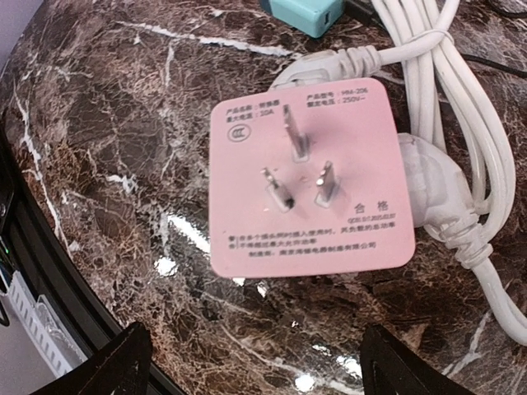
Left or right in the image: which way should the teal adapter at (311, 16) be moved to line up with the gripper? left
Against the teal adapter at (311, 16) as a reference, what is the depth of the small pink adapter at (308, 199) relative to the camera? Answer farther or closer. closer
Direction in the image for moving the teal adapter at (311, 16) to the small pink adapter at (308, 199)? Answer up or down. down
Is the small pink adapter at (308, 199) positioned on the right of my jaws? yes
